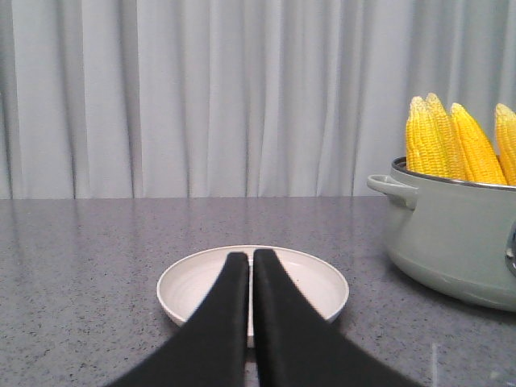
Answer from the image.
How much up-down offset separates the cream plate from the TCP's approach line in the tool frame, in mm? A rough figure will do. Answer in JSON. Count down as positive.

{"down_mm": 200}

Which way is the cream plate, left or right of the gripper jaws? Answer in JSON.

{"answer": "left"}

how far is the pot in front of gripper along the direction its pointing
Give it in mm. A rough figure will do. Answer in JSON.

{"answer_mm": 253}

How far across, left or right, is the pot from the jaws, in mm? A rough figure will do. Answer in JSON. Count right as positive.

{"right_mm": 208}

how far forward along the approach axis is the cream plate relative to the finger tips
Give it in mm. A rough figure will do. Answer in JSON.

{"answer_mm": 270}

